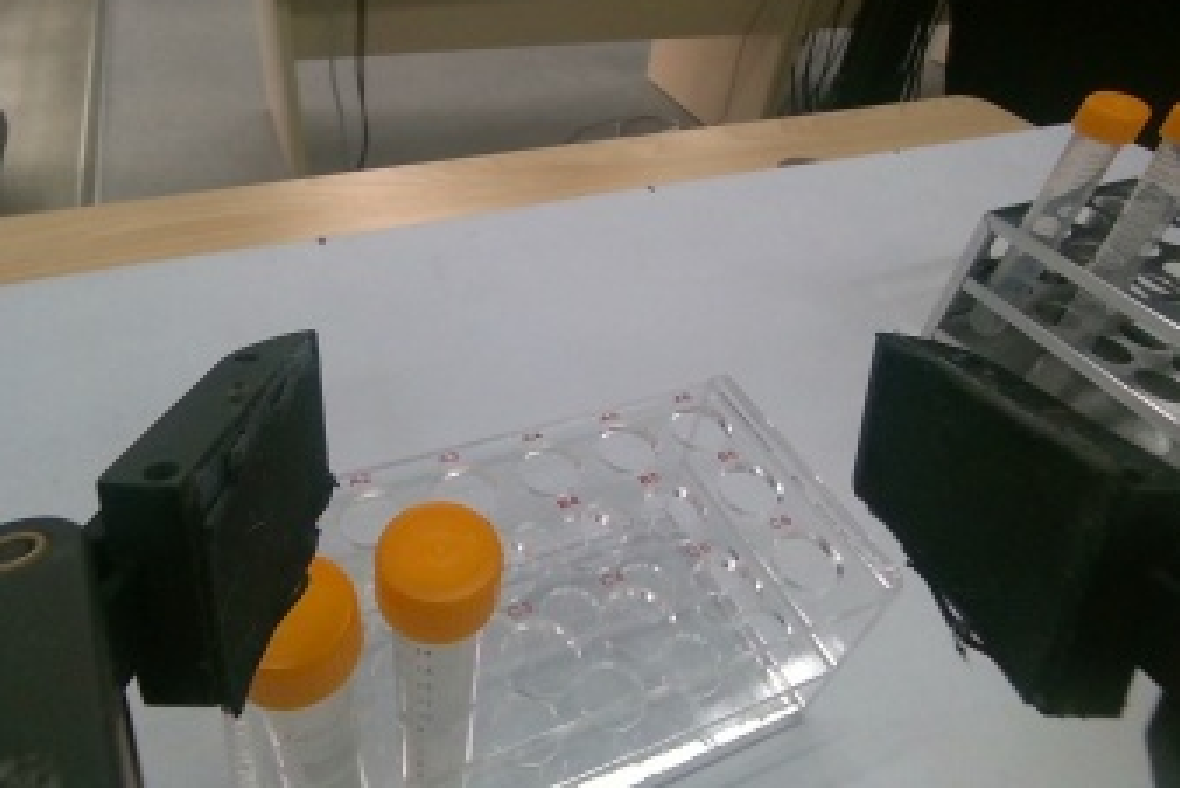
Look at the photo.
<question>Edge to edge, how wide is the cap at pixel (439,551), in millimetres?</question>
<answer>19</answer>
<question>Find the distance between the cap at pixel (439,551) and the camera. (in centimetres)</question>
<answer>12.2</answer>
